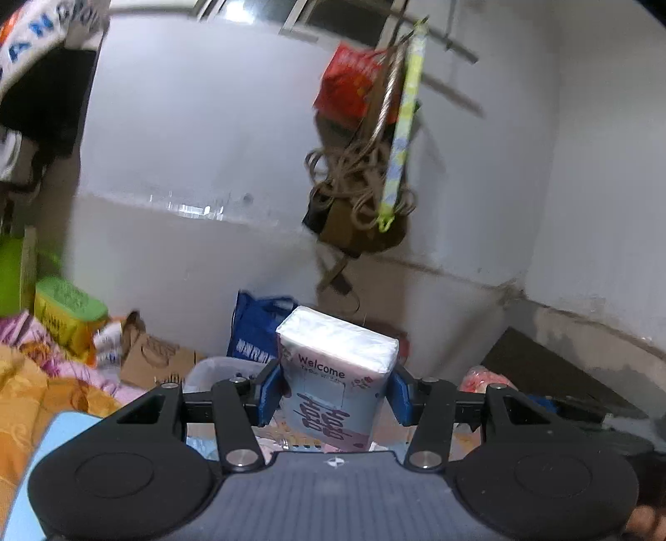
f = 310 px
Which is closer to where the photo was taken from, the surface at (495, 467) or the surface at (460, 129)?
the surface at (495, 467)
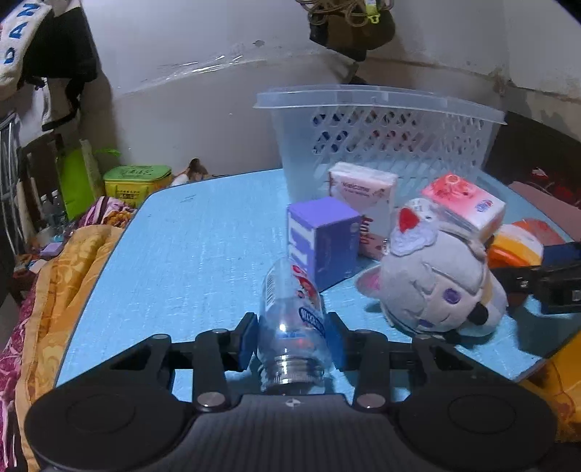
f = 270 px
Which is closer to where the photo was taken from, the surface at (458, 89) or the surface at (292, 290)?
the surface at (292, 290)
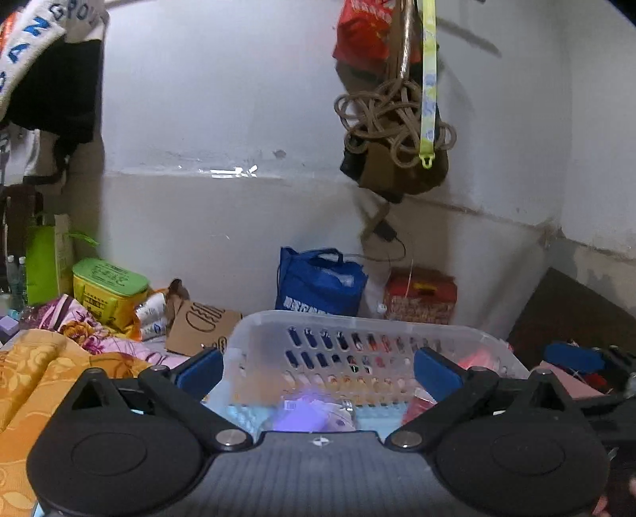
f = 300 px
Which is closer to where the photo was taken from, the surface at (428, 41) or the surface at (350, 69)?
the surface at (428, 41)
